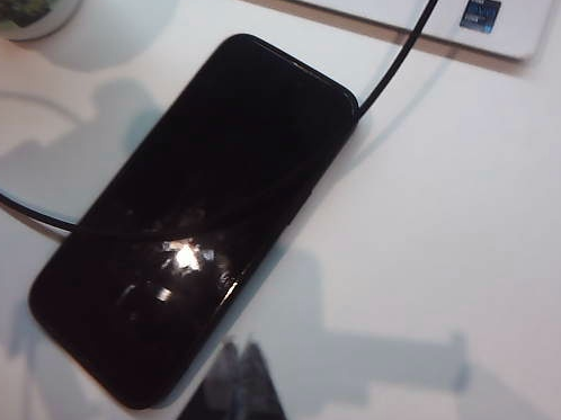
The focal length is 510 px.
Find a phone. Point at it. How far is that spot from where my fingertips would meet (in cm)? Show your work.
Where the fingertips would meet: pixel (238, 349), depth ≈ 9.6 cm
Phone: pixel (225, 169), depth ≈ 23.1 cm
Forward = object depth − fingertip depth = 23.1 − 9.6 = 13.5 cm
Right of the fingertips ≈ -1.8 cm
Down from the fingertips ≈ -2.9 cm
Straight-line distance = √(forward² + right² + down²) = √(13.5² + (-1.8)² + (-2.9)²) = 13.9 cm
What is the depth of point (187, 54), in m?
0.268
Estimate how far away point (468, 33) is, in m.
0.237
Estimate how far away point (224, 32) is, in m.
0.268
